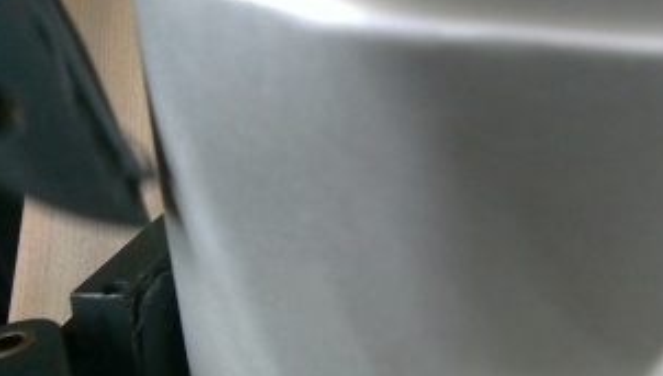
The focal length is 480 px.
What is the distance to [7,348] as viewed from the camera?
0.221 ft

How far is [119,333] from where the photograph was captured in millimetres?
70

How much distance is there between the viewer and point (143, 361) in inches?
2.84

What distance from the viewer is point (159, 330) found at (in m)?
0.075

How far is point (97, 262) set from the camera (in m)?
0.156

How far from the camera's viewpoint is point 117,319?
6.9 cm

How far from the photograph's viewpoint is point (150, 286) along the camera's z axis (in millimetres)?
74

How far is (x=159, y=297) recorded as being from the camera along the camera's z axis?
0.244ft
